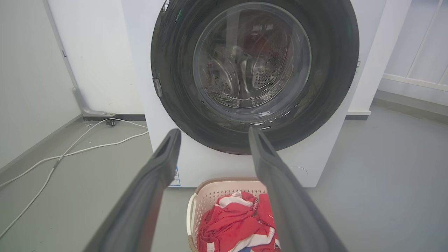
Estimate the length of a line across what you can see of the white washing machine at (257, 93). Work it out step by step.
Real size ~ 60.1 cm
Edge pixels: (140, 93), (353, 93)
Size in pixels = 353 - 140 = 213 px
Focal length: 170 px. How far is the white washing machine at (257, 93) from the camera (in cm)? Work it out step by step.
Depth = focal length * real size / size in pixels = 170 * 60.1 / 213 = 48.0 cm
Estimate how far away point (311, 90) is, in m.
0.449
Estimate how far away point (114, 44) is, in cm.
95.4
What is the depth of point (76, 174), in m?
0.778
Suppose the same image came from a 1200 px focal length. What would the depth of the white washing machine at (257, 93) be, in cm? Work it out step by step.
Depth = focal length * real size / size in pixels = 1200 * 60.1 / 213 = 338.6 cm
